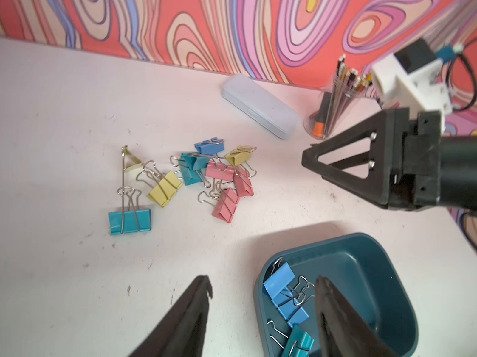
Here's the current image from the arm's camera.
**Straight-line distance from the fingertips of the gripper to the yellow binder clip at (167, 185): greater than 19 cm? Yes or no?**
Yes

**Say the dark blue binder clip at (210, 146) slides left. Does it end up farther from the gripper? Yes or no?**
Yes

